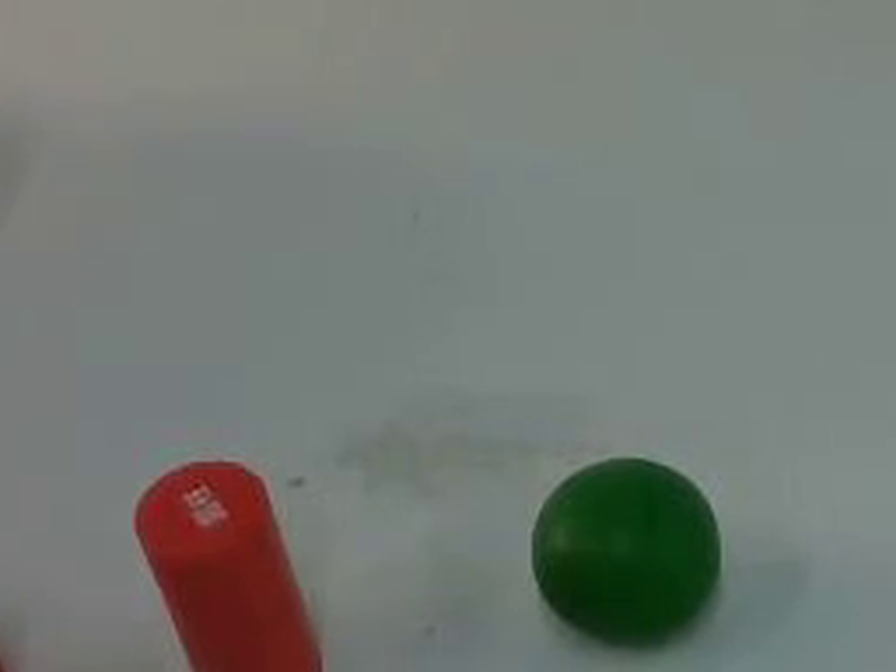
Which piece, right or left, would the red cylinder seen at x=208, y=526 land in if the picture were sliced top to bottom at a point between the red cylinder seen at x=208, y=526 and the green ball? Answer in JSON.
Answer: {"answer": "left"}
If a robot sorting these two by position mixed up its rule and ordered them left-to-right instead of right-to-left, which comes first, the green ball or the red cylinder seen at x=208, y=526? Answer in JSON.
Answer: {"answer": "the red cylinder"}
